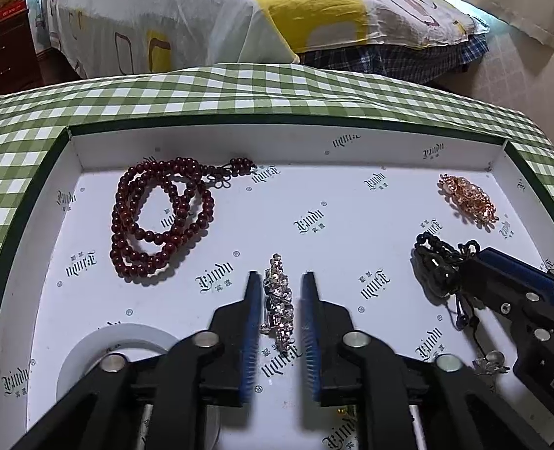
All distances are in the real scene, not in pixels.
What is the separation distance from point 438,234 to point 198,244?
0.139 meters

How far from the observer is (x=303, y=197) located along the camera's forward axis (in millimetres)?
174

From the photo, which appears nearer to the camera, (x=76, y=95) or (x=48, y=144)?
(x=48, y=144)

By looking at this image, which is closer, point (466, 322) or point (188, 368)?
point (188, 368)

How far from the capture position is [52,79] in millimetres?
1250

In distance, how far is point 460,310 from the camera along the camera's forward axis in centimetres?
13.5

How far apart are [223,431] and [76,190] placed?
0.158 metres

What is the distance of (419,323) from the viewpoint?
0.432 ft

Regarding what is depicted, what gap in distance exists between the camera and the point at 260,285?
11.5 centimetres

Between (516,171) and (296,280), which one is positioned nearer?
(296,280)

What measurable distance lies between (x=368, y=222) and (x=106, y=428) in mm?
157

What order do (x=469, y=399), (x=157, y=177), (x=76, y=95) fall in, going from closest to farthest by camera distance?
(x=469, y=399) → (x=157, y=177) → (x=76, y=95)

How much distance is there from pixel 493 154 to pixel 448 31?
2.813 ft

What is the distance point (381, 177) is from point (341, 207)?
0.141ft

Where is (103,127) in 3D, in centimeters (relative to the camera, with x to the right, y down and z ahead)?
(-10.4, -5.7, 15.3)

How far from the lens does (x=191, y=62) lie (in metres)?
0.385

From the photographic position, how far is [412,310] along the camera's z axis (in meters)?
0.136

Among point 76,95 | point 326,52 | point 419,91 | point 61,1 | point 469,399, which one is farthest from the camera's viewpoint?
point 61,1

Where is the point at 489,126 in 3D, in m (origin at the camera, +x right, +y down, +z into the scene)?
(0.288, -0.129, 0.320)

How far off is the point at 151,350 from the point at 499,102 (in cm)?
175.7

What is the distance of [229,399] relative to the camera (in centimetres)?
6.7

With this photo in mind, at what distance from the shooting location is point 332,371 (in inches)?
2.78

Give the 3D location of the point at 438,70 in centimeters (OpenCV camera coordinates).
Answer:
(55.4, -52.2, 82.7)
